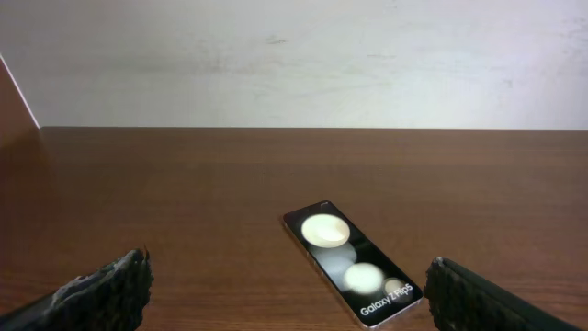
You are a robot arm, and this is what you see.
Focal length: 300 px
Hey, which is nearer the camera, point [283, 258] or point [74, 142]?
point [283, 258]
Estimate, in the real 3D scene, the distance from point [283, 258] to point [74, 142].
507 mm
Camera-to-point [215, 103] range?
608 mm
